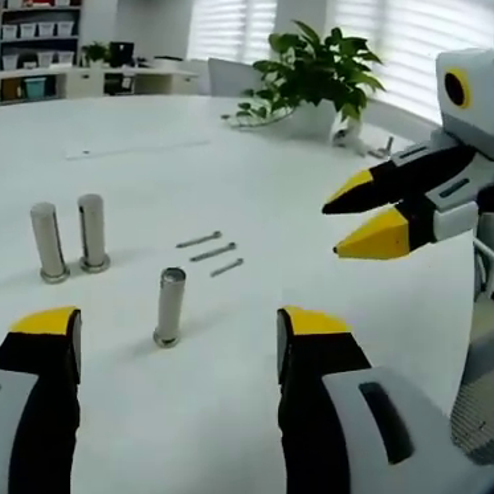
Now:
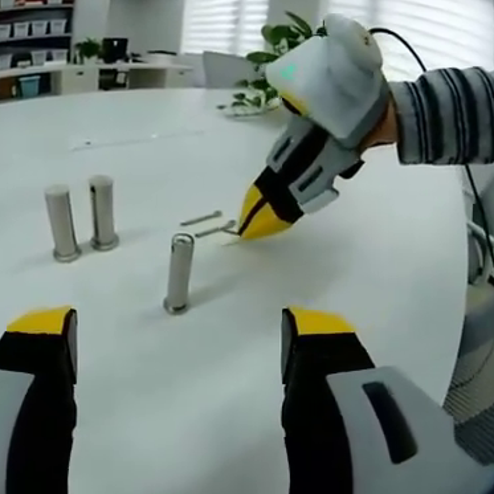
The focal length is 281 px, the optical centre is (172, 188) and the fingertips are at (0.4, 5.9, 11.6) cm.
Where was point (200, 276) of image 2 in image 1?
[193, 306]
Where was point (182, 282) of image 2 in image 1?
[172, 316]
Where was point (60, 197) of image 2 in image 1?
[46, 218]
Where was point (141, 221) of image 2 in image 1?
[135, 241]
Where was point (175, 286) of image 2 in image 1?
[165, 319]
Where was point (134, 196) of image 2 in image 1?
[129, 213]
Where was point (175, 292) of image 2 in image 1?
[165, 325]
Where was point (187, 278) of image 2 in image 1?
[177, 312]
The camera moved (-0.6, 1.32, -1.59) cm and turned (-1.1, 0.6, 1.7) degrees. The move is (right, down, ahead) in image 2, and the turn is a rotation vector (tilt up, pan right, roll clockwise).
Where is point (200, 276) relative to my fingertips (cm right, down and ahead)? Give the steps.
In image 1: (193, 306)
Lens distortion: too large to triangulate
Estimated depth ≈ 22.5 cm
Right of the camera ≈ 2.4 cm
Down from the camera ≈ 7.2 cm
From the fingertips = (right, down, depth) - fingertips = (2.4, 7.2, 22.5) - (0.4, 5.9, 11.6) = (2.0, 1.3, 10.9) cm
Between the fingers? no
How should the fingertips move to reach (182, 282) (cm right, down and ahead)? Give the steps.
In image 1: (172, 316)
Lens distortion: too large to triangulate
Estimated depth ≈ 17.7 cm
Right of the camera ≈ 0.7 cm
Down from the camera ≈ 6.1 cm
From the fingertips = (right, down, depth) - fingertips = (0.7, 6.1, 17.7) - (0.4, 5.9, 11.6) = (0.3, 0.2, 6.1) cm
Between the fingers? no
